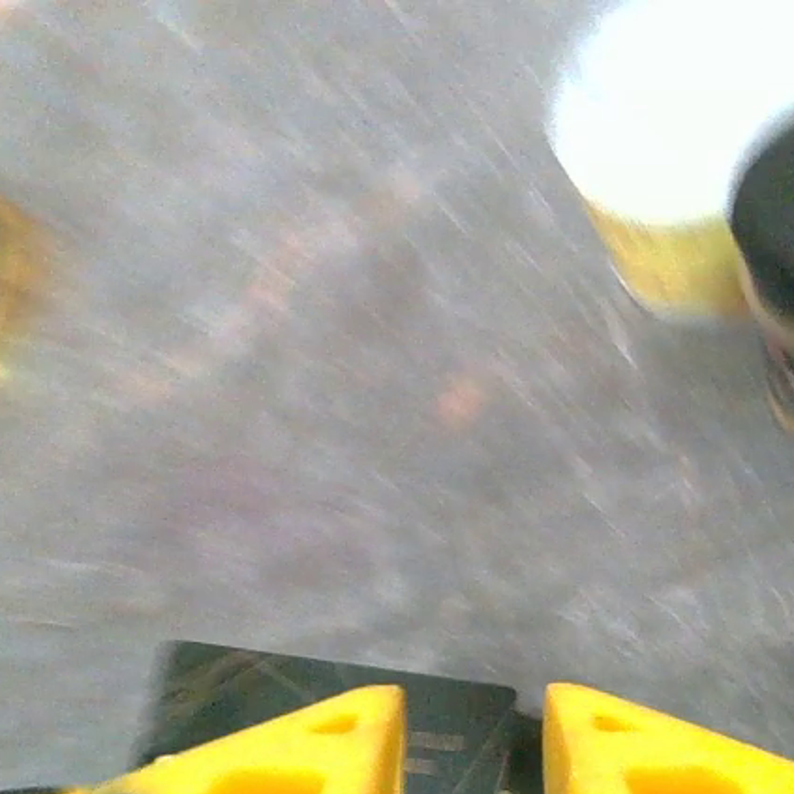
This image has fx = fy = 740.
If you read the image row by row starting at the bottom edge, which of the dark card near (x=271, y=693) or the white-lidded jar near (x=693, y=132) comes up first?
the dark card
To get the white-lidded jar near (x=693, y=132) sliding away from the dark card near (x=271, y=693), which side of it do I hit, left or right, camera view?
left
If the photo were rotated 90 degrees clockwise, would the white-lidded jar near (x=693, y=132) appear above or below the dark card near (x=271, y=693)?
below
